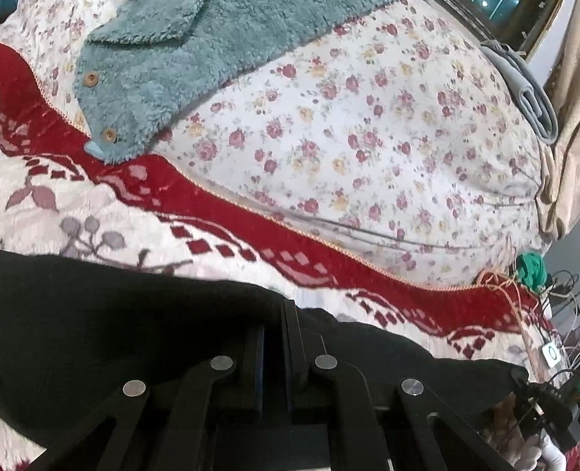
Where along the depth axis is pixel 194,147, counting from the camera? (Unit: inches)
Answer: 15.7 inches
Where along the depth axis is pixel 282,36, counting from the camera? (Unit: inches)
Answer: 14.7 inches
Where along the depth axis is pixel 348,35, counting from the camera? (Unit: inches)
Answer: 15.5 inches
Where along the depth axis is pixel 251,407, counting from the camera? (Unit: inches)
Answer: 2.6 inches
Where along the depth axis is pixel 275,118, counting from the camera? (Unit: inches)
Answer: 16.3 inches
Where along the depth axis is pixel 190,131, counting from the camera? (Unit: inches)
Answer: 15.3 inches
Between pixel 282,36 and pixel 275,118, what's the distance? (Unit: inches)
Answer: 5.8 inches
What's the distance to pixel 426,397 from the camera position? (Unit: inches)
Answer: 2.5 inches
